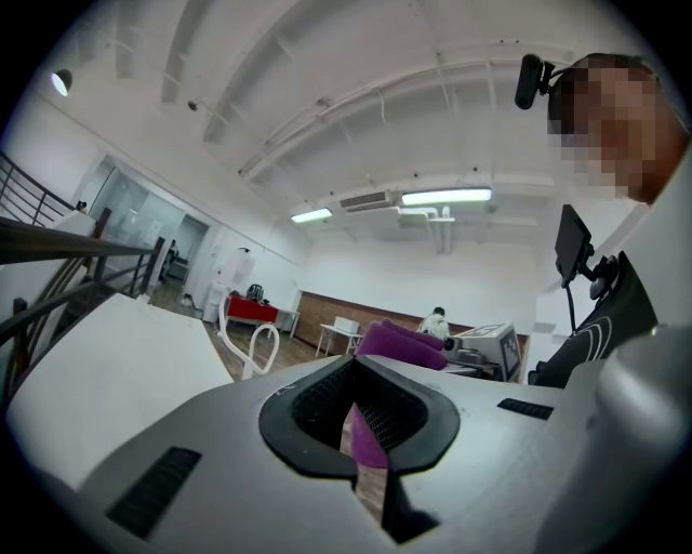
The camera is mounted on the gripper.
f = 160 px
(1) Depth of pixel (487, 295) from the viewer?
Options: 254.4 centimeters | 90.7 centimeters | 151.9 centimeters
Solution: 254.4 centimeters
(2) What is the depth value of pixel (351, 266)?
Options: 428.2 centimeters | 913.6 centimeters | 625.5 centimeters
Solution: 428.2 centimeters
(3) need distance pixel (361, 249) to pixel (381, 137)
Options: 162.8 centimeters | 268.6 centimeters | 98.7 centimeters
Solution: 268.6 centimeters
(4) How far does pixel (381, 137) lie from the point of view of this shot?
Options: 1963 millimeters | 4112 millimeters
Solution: 1963 millimeters
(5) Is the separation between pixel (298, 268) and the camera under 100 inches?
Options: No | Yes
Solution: No
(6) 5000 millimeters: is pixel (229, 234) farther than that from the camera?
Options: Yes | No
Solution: No
